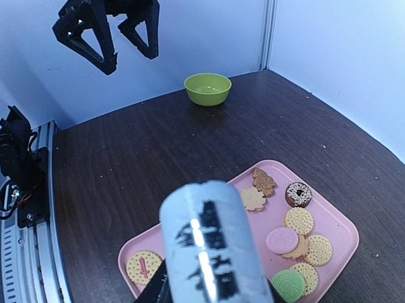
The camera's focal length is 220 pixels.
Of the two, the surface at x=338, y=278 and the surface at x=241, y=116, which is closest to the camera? the surface at x=338, y=278
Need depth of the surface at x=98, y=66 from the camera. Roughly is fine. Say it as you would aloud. nineteen centimetres
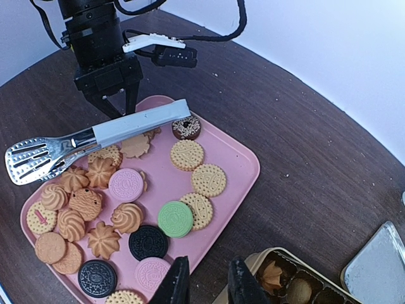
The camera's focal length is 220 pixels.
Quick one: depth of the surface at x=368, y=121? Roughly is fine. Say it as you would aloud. forty-five centimetres
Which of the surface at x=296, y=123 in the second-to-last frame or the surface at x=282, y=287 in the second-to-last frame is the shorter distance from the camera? the surface at x=282, y=287 in the second-to-last frame
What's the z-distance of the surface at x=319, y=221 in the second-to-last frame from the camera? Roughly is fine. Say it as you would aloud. twenty-nine centimetres
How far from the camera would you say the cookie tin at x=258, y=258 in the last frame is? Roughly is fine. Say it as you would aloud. twenty centimetres
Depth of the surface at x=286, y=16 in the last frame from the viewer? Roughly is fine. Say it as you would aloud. forty-three centimetres
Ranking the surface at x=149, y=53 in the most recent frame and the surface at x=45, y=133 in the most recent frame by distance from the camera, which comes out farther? the surface at x=45, y=133 in the most recent frame
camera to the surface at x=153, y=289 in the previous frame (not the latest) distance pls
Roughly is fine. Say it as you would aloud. six centimetres
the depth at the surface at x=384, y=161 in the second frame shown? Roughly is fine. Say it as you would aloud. forty centimetres
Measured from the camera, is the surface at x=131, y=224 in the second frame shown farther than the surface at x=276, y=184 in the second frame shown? nope
